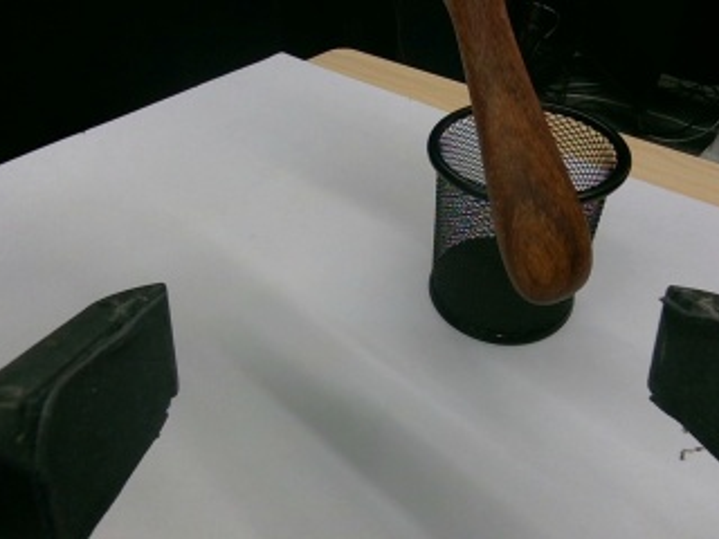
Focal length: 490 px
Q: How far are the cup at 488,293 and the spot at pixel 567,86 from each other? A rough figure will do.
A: 1.83 m
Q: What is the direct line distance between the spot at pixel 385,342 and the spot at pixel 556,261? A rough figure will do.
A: 0.14 m
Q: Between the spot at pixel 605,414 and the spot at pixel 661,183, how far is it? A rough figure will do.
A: 0.25 m
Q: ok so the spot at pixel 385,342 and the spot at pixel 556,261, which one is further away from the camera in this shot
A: The spot at pixel 385,342
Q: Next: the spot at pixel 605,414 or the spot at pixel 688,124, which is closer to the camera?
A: The spot at pixel 605,414
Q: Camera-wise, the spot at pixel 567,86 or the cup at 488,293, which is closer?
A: The cup at 488,293
